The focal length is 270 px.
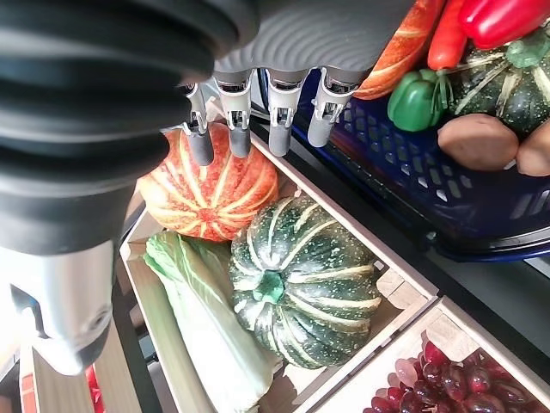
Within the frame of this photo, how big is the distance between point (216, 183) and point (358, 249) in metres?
0.210

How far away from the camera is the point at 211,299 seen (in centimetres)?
40.4

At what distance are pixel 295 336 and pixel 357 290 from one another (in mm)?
94

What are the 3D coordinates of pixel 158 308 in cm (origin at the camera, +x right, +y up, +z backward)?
(-18.3, -16.2, -49.2)

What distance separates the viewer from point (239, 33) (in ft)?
0.215

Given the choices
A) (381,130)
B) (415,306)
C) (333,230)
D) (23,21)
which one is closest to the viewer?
(23,21)

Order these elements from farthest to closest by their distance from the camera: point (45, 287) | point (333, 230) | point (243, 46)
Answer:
1. point (333, 230)
2. point (243, 46)
3. point (45, 287)

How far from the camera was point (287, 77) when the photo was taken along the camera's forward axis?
5.16 inches

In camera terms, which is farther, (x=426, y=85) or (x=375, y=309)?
(x=426, y=85)

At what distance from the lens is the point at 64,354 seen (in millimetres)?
69

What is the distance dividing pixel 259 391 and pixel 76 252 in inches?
14.96

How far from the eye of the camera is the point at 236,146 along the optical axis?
0.181 meters

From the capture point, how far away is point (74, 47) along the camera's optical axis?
0.039 m

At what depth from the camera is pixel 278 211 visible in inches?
14.34

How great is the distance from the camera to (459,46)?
36.5cm

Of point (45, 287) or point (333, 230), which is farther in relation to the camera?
point (333, 230)

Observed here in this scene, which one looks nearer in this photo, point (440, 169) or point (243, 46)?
point (243, 46)

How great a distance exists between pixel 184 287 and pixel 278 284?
0.154 m

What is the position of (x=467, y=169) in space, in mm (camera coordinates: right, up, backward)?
(296, 69, -392)

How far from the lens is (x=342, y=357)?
12.30 inches

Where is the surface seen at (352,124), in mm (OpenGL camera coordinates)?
(155, 157, -462)

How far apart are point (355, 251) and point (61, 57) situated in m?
0.314

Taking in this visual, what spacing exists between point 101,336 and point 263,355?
13.67 inches
